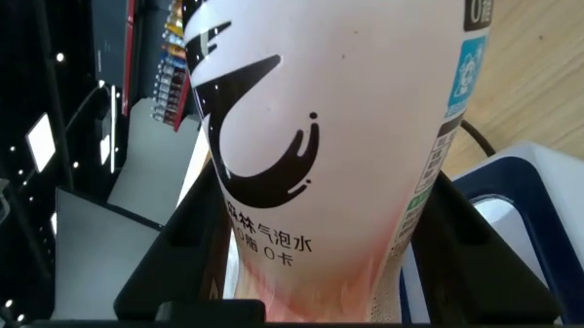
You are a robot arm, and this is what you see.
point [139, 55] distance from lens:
2.129 m
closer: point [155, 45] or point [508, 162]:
point [508, 162]
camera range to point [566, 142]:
0.168 m
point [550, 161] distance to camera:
0.110 m
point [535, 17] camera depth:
0.208 m
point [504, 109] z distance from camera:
0.209 m
